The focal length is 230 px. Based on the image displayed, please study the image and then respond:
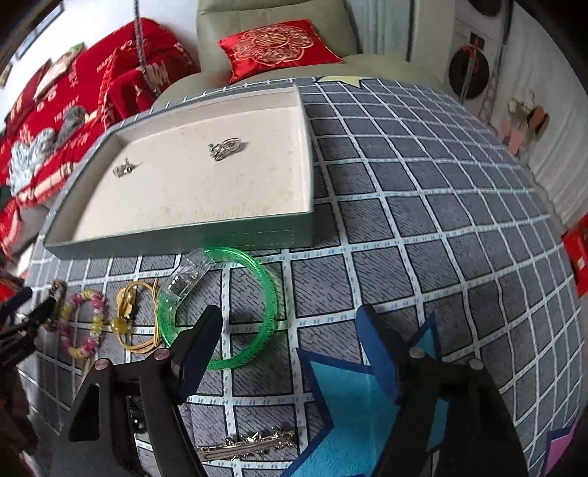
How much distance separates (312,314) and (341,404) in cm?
5.5

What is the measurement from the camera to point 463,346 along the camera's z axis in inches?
4.00

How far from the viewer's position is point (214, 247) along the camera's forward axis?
0.14 metres

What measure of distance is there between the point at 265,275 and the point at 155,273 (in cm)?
8.6

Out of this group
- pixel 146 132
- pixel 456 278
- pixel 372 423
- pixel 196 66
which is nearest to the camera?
pixel 372 423

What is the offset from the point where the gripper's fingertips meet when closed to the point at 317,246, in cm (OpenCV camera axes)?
(1.8, -4.0, 1.7)

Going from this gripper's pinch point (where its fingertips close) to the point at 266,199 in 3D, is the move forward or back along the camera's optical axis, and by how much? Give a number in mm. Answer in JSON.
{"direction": "forward", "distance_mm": 38}

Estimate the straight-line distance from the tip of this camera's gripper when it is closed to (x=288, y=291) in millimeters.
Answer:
13

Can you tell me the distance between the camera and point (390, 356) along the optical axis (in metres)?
0.07

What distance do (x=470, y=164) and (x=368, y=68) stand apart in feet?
2.14

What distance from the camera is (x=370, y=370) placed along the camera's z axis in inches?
4.16

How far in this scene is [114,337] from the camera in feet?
0.40

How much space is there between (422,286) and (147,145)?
0.34 meters

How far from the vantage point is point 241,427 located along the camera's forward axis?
0.312ft

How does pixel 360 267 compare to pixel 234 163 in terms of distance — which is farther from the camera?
pixel 234 163

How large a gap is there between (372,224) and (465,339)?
0.10 meters

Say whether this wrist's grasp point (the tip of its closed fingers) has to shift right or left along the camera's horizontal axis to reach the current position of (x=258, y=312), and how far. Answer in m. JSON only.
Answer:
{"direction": "left", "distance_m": 0.018}

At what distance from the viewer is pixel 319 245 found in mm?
146

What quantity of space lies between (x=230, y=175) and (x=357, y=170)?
0.357 ft

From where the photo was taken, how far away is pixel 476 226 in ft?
0.47

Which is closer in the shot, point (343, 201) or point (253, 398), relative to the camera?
point (253, 398)

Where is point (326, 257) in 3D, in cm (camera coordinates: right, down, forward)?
(2.4, 0.4, 14.2)

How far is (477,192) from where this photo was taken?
160 millimetres

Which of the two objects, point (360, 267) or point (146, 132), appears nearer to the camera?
point (360, 267)

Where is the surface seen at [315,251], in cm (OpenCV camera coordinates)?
(1.8, 0.1, 14.4)

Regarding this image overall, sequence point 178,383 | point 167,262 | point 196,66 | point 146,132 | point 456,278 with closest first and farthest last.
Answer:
point 178,383 → point 456,278 → point 167,262 → point 146,132 → point 196,66

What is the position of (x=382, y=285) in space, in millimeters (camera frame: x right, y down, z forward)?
(58, 21, 129)
